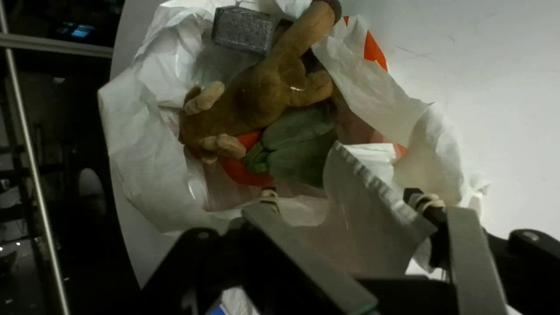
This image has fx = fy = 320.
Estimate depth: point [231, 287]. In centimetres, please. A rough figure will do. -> 11 centimetres
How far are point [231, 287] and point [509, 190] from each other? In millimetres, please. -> 259 millimetres
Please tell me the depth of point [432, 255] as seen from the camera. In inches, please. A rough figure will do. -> 5 inches
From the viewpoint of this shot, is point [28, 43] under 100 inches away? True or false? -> True
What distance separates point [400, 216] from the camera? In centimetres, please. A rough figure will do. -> 14 centimetres
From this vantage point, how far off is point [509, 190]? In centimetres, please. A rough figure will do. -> 27 centimetres
